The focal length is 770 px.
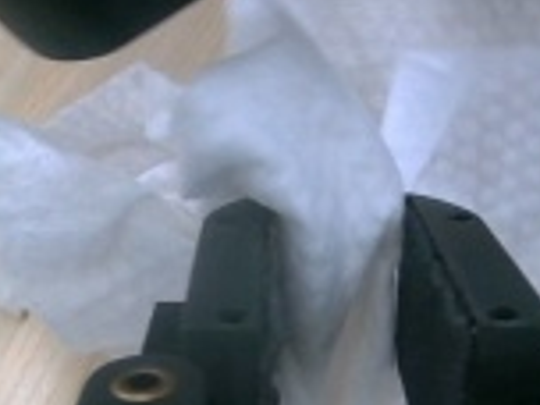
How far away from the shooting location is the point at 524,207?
148 mm

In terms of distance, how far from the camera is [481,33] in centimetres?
15.4

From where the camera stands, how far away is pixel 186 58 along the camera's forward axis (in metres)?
0.175

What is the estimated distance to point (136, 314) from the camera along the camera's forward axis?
0.116 m

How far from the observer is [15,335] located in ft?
0.444

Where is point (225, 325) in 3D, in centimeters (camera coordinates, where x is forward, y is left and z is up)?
(7.2, 0.4, -1.1)

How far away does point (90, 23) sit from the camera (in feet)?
0.254

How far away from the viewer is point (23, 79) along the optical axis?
16.6 centimetres

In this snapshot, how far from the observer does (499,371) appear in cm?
7.2

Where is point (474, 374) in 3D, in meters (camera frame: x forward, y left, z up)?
(0.072, -0.019, -0.016)

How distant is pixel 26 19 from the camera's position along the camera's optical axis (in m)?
0.076

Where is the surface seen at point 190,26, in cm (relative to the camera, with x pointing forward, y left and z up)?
(18.0, 1.9, 4.1)
